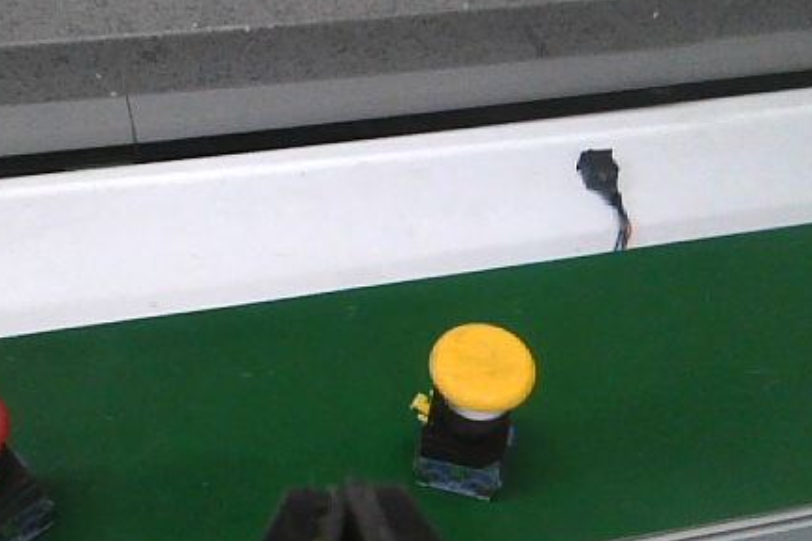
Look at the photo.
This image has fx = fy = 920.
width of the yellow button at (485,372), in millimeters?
Just about 38 mm.
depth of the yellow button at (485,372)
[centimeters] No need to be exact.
Its depth is about 33 cm.
